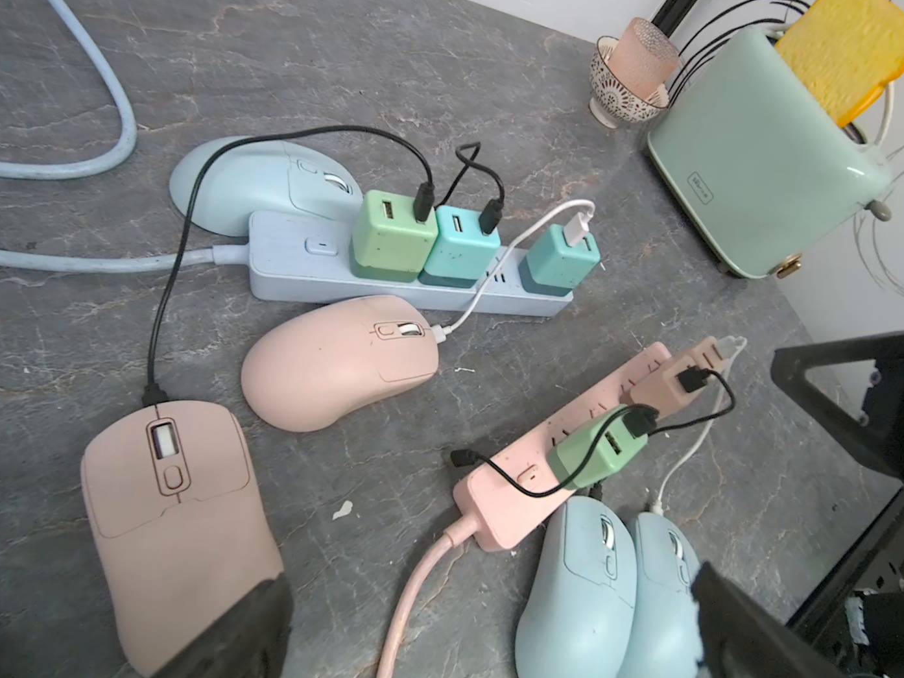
what sideways move puts the gripper in line with the pink mouse? Answer: Something like 12.1 cm to the left.
7 cm forward along the gripper axis — would that still leave it short of the pink mouse? Answer: no
